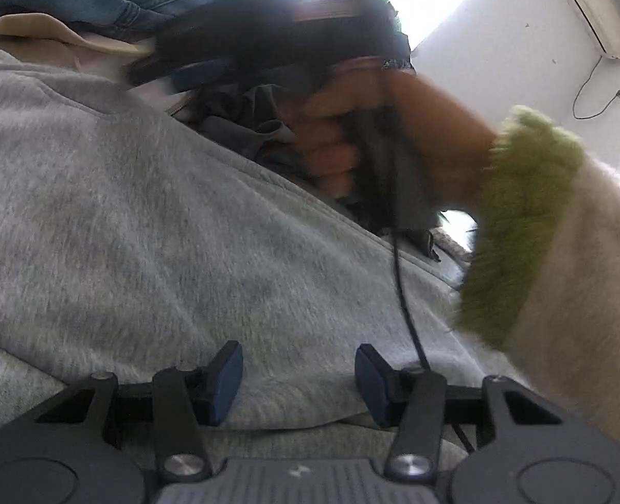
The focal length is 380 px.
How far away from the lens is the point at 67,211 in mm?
135

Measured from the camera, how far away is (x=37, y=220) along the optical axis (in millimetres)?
121

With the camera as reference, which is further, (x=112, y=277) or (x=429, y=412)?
(x=112, y=277)

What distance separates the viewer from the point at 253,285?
194 millimetres

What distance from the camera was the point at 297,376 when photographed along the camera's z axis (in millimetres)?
156

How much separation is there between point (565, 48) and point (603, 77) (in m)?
0.416

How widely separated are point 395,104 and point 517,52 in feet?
8.761

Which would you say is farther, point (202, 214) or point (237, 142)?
point (237, 142)

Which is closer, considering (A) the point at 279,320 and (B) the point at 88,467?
(B) the point at 88,467

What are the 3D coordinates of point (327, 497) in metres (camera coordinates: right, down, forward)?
(0.003, 0.040, 0.053)

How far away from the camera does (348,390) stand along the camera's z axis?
0.508 feet

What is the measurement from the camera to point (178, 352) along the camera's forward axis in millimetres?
138

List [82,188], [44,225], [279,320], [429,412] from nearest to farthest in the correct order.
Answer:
[429,412]
[44,225]
[82,188]
[279,320]

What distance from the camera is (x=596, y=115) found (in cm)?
210.6

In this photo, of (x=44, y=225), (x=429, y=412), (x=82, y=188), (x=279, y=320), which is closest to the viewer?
(x=429, y=412)

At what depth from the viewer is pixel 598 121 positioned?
6.840 feet

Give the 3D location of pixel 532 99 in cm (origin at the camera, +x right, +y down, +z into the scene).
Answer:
(160.7, -110.7, 227.8)

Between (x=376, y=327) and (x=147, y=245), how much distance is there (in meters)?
0.136

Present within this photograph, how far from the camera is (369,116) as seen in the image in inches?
7.82

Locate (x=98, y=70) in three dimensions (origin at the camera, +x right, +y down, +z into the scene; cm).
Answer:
(-16.1, -14.1, 23.9)

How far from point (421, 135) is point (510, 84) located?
2642 mm

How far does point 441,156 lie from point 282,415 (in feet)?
0.515

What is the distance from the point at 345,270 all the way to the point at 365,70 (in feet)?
0.419
